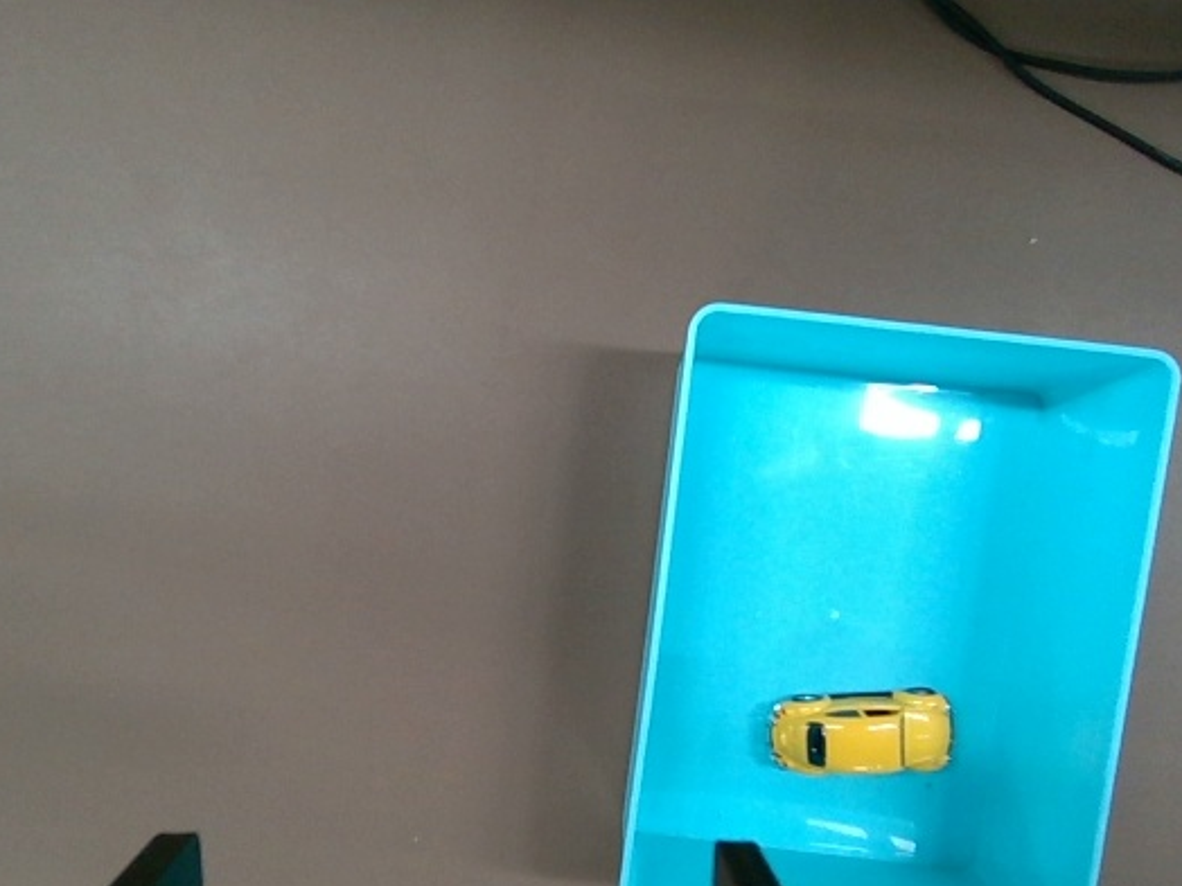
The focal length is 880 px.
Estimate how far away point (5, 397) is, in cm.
53.3
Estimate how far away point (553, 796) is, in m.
0.539
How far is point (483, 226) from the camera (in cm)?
51.2
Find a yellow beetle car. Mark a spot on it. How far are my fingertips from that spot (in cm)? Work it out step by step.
Where the fingertips would meet: pixel (463, 860), depth ≈ 16.4 cm
Yellow beetle car: pixel (862, 731), depth ≈ 49.5 cm
Forward = object depth - fingertip depth = 49.5 - 16.4 = 33.1 cm
Right of the fingertips ≈ 20.5 cm
Down from the fingertips ≈ 4.8 cm
Distance = √(forward² + right² + down²) = √(33.1² + 20.5² + 4.8²) = 39.2 cm
